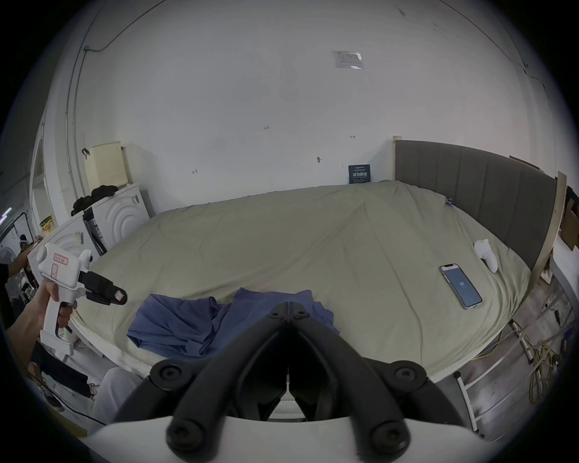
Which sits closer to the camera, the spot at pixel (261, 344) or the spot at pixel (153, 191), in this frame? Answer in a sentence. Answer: The closer one is the spot at pixel (261, 344).
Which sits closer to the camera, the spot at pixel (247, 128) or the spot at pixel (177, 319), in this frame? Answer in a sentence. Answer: The closer one is the spot at pixel (177, 319).
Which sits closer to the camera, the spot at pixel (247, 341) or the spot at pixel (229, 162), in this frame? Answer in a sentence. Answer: The closer one is the spot at pixel (247, 341).
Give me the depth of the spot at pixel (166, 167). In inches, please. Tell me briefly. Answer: 46.0 inches.
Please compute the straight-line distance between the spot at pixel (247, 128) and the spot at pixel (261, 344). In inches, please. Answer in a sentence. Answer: It's about 50.9 inches.
